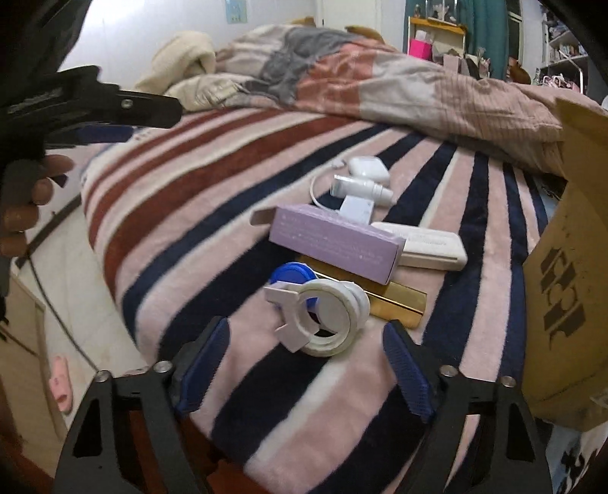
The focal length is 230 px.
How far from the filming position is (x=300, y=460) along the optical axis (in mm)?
87

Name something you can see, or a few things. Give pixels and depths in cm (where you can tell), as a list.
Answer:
- striped blanket (236, 178): 25.4 cm
- flat white case (429, 245): 16.3 cm
- small white bottle (361, 186): 21.3 cm
- thin white cable (311, 192)
- blue cap (289, 271): 13.8 cm
- white ring-shaped clip (323, 319)

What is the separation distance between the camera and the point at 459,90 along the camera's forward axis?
0.941ft

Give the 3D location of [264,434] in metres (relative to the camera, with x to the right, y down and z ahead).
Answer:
(-0.020, 0.092, 0.097)

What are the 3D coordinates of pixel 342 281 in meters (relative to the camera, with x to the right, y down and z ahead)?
(0.022, 0.013, 0.130)

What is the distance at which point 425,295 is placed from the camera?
0.13 m

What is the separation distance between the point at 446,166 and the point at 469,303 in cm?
24.9

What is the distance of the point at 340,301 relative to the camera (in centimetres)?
11.7

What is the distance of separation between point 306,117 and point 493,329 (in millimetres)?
471

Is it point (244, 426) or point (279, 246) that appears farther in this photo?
point (279, 246)

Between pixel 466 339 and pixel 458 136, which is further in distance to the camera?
pixel 458 136

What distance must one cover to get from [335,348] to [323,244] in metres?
0.06

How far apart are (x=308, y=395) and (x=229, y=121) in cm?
51.2

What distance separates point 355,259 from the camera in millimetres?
135

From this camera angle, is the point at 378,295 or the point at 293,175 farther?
the point at 293,175

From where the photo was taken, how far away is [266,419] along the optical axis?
0.336 ft

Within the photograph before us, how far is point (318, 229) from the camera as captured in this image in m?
0.15

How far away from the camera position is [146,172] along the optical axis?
0.966 feet
